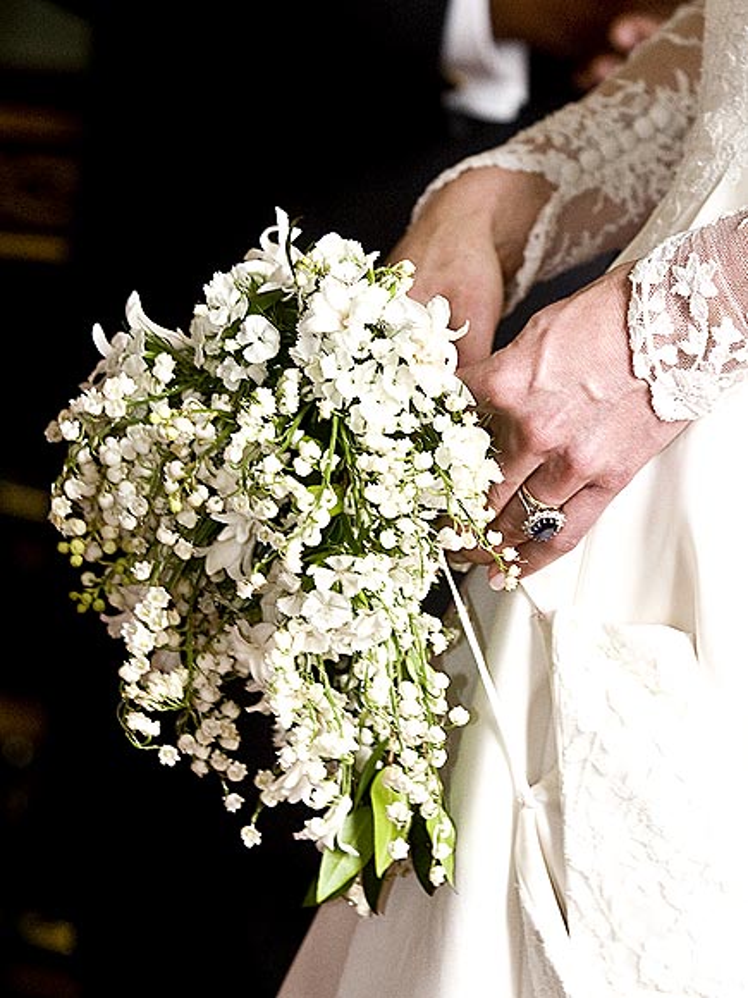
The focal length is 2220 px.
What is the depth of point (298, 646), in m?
0.90
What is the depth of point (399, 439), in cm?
90.6
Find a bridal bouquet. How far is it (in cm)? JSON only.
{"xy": [284, 546], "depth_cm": 88.1}
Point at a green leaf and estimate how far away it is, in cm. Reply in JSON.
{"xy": [384, 821], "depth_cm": 99.3}
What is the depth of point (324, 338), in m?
0.88
